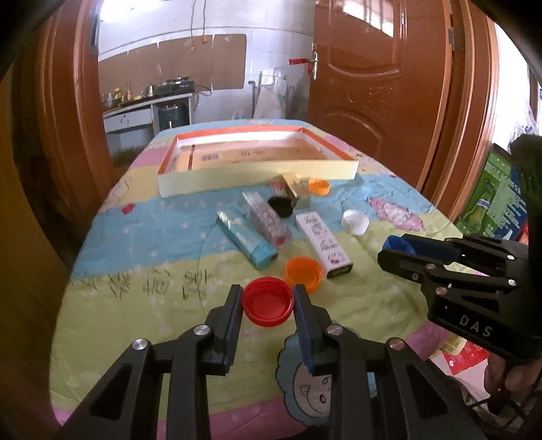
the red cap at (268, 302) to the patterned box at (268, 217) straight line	99 millimetres.
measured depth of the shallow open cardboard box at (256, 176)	268 millimetres.
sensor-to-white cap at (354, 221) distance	211 millimetres.
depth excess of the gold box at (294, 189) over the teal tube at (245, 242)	61 millimetres.
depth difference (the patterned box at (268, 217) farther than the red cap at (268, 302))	83 millimetres.
